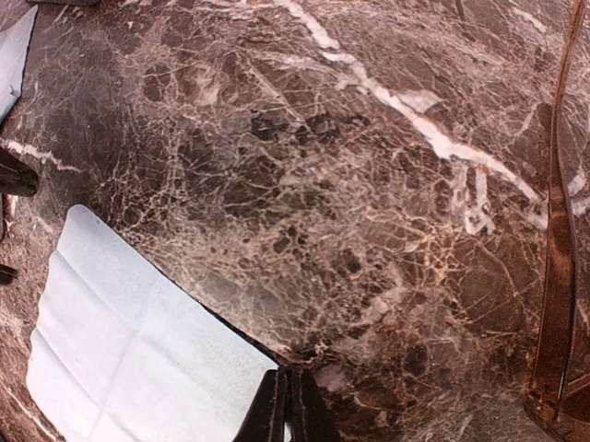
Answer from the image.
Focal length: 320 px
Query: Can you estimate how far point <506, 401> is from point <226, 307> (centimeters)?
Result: 10.6 cm.
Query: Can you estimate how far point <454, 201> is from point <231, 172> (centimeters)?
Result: 7.4 cm.
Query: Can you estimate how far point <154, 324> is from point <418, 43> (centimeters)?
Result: 14.3 cm.
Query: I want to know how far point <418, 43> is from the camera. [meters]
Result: 0.093 m.
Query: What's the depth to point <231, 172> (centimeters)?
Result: 10.6 cm.
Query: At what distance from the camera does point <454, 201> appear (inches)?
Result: 3.5 in.
